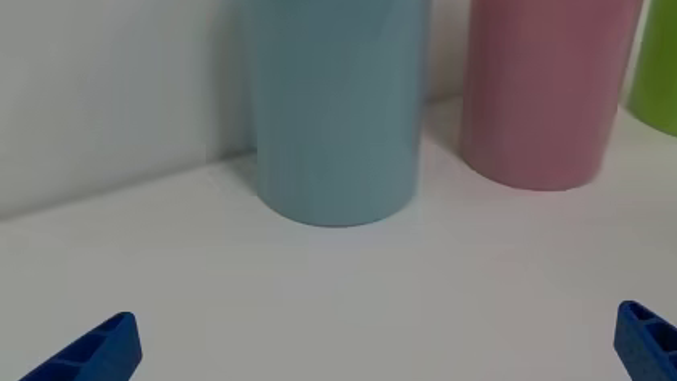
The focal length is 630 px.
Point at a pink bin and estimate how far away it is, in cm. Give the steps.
Location: (550, 32)
Edges: (468, 51), (627, 61)
Apparent size = √((627 − 468)² + (61 − 51)²) = 159 px
True size ≈ 14.4 cm
Distance = focal length × true size / apparent size = 630 × 14.4 / 159 = 57.1 cm
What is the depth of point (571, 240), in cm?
54.4
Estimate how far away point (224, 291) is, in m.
0.48
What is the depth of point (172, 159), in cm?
62.0
